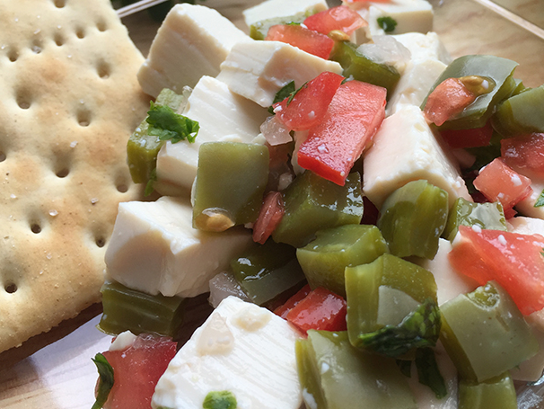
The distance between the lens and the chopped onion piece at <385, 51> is 123 millimetres.
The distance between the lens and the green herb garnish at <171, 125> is 115 millimetres.
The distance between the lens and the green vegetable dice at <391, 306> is 94 millimetres.
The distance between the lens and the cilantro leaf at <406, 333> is 93 millimetres.
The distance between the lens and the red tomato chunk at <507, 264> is 98 millimetres.
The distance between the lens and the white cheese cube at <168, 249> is 105 millimetres.
